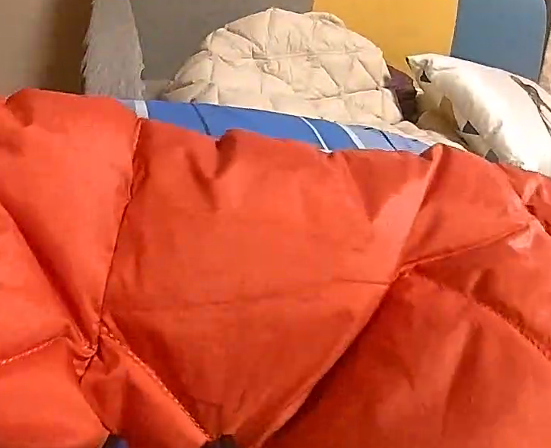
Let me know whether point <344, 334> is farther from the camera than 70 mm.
Yes.

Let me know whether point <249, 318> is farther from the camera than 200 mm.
No.

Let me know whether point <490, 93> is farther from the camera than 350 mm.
Yes.

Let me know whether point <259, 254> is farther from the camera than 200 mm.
No.

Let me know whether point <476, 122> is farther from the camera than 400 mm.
Yes.

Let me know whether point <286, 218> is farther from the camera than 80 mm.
Yes.

